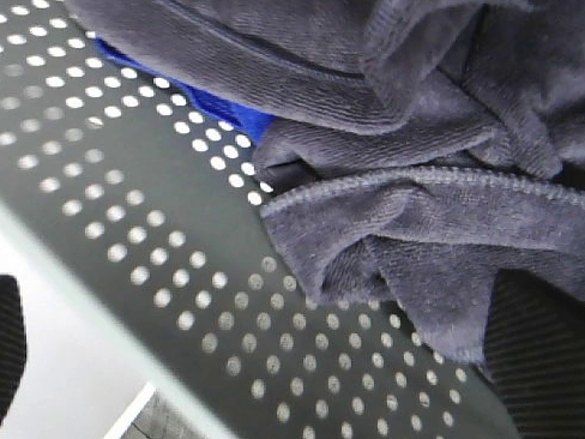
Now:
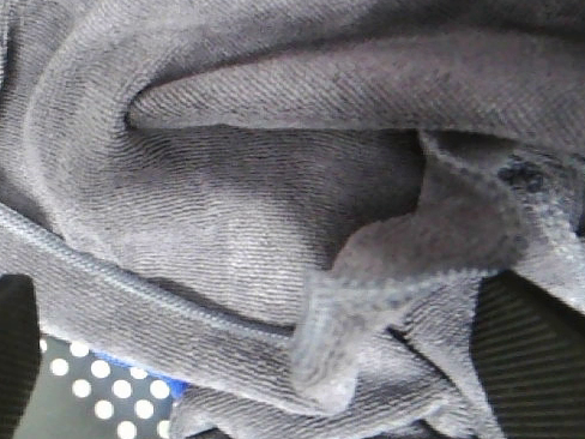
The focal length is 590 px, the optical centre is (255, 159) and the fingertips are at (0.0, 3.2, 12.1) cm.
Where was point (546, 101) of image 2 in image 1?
out of view
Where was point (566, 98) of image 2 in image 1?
out of view
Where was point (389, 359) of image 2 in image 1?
[446, 100]
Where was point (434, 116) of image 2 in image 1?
out of view
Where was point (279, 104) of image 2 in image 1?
out of view
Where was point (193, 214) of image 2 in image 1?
out of view
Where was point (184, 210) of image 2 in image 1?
out of view
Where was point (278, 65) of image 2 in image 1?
out of view
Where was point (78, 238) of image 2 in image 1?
out of view
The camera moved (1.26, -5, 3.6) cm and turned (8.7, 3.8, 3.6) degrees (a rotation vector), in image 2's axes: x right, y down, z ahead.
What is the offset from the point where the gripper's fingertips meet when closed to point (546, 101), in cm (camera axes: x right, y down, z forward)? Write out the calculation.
Same point in image 1: out of view, so can't triangulate
Depth ≈ 12.1 cm
Right of the camera = (x − centre x) × depth ÷ focal length = (546 − 255) × 12.1 ÷ 590 = 6.0 cm
Down from the camera = (y − centre y) × depth ÷ focal length = (101 − 159) × 12.1 ÷ 590 = -1.2 cm
From the fingertips = (right, down, depth) − fingertips = (6.0, -1.2, 12.1) − (0.0, 3.2, 12.1) = (6.0, -4.4, 0.0) cm
If I closed now, would that point be between the fingertips? no
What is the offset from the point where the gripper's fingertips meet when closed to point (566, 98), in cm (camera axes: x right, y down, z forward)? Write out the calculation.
Same point in image 1: out of view, so can't triangulate
Depth ≈ 12.0 cm
Right of the camera = (x − centre x) × depth ÷ focal length = (566 − 255) × 12.0 ÷ 590 = 6.3 cm
Down from the camera = (y − centre y) × depth ÷ focal length = (98 − 159) × 12.0 ÷ 590 = -1.2 cm
From the fingertips = (right, down, depth) − fingertips = (6.3, -1.2, 12.0) − (0.0, 3.2, 12.1) = (6.3, -4.4, -0.1) cm
If I closed now, would that point be between the fingertips? no
